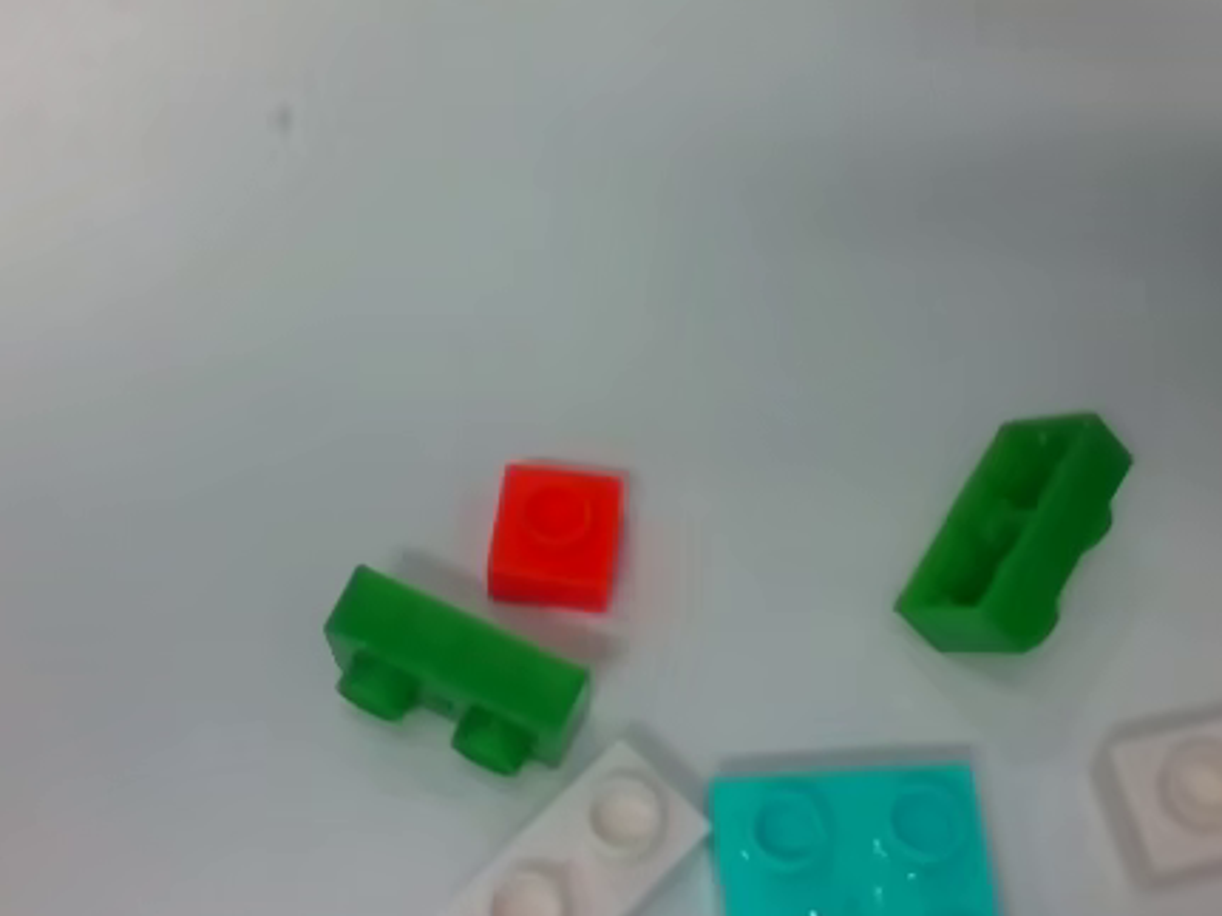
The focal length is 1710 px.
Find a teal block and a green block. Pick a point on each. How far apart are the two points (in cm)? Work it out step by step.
Teal block: at (857, 880), depth ≈ 19.9 cm
Green block: at (1033, 506), depth ≈ 21.3 cm
Gap in the image plane ≈ 4.9 cm
Depth gap = 21.3 - 19.9 = 1.4 cm
Straight-line distance = sqrt(gap in the image plane^2 + depth gap^2) = sqrt(4.9^2 + 1.4^2) = 5.1 cm
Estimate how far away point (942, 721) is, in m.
0.214
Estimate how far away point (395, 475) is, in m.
0.228
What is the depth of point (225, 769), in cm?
21.1
